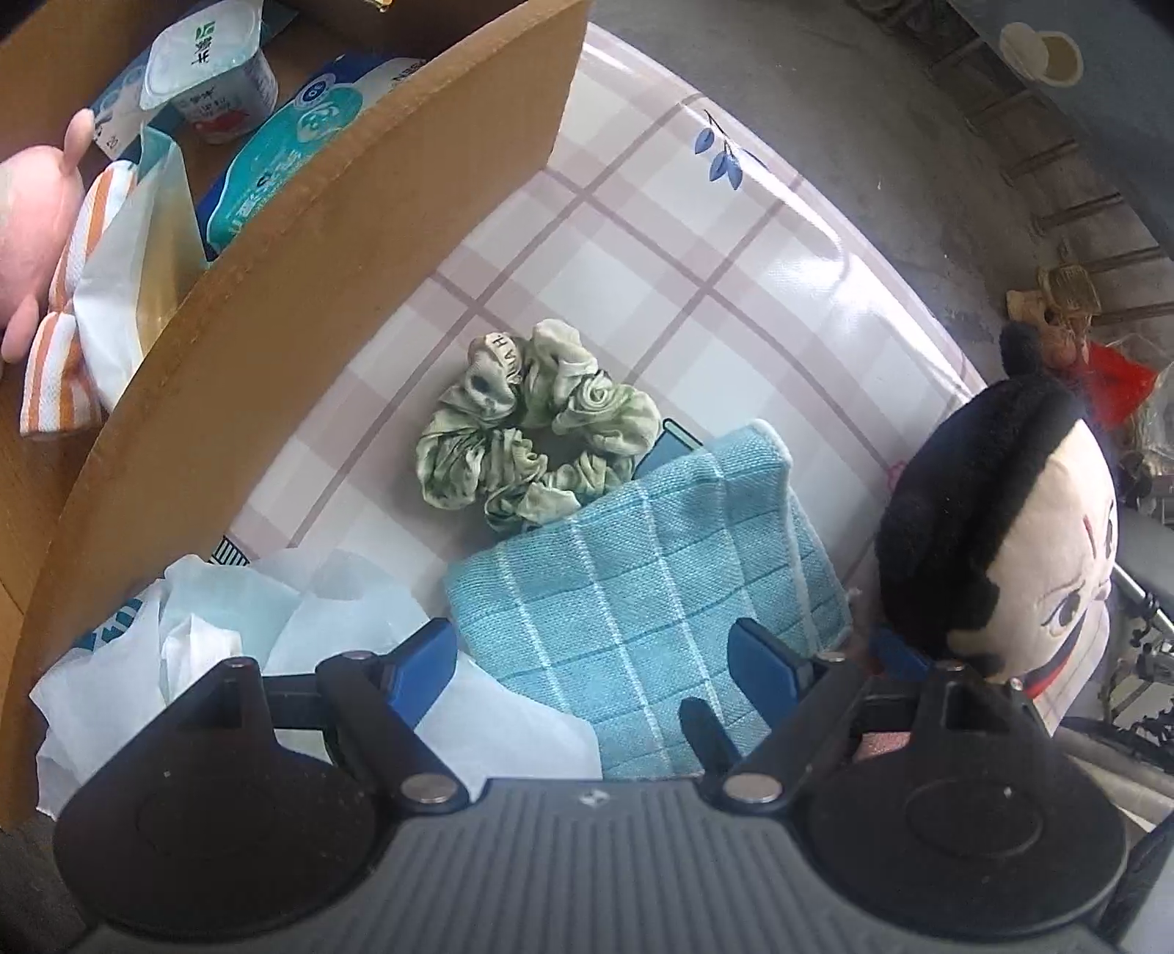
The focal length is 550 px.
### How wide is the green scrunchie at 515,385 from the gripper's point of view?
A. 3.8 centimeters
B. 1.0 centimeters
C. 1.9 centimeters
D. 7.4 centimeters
D

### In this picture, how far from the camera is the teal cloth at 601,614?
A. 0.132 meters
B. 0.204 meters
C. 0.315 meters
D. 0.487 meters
B

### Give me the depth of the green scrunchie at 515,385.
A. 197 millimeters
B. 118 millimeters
A

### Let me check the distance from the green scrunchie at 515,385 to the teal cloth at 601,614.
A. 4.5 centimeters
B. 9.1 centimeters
B

